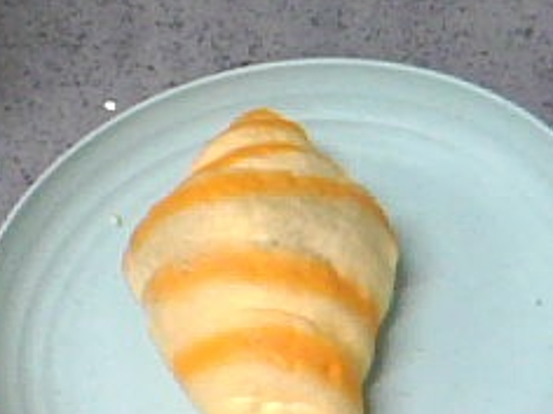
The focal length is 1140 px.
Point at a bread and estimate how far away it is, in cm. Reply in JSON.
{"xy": [270, 316], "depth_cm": 32.4}
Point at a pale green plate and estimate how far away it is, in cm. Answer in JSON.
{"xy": [530, 295], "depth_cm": 35.5}
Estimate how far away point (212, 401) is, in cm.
32.8
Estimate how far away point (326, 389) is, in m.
0.319
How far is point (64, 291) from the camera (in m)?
0.394
